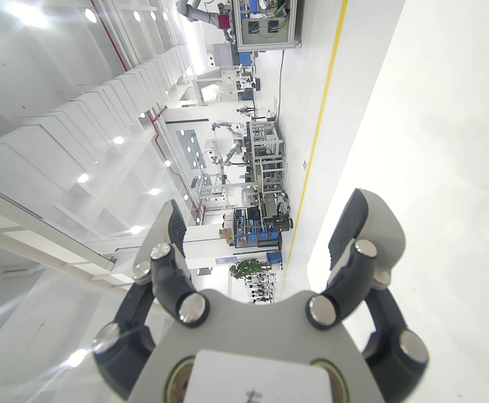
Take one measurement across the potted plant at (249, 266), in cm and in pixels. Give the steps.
Physical span ≈ 114.8 cm
Opposite edges: (230, 273), (262, 262)
Span in the image = √((262 - 230)² + (273 - 262)²) = 34 px
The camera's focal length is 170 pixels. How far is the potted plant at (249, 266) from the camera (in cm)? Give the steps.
Depth = focal length · physical span / span in the image = 170 · 114.8 / 34 = 574.0 cm
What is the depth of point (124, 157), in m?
4.339
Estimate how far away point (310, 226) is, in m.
2.802
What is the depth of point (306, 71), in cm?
246.9
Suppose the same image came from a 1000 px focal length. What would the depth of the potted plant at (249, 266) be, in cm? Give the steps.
Depth = focal length · physical span / span in the image = 1000 · 114.8 / 34 = 3376.5 cm
